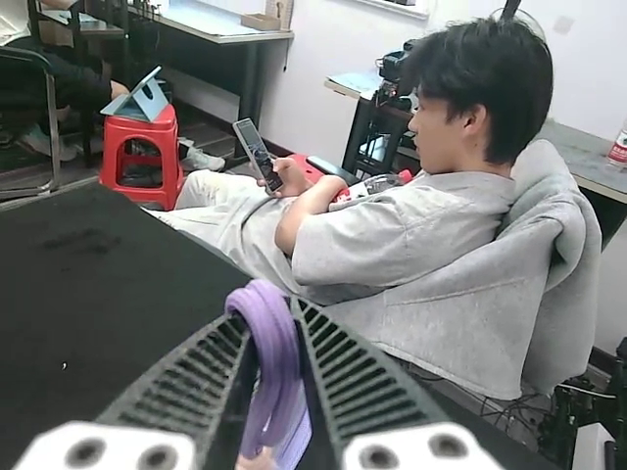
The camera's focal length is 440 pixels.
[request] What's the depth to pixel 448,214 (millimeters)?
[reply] 653 millimeters
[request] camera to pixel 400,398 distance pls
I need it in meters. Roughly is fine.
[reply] 0.09 meters
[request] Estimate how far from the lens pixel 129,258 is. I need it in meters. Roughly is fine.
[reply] 0.64 meters
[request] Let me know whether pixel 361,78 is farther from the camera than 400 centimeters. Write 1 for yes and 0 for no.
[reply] 0
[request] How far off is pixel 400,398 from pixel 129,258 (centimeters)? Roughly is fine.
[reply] 62 centimeters
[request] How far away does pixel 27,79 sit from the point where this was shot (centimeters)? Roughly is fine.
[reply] 184 centimeters
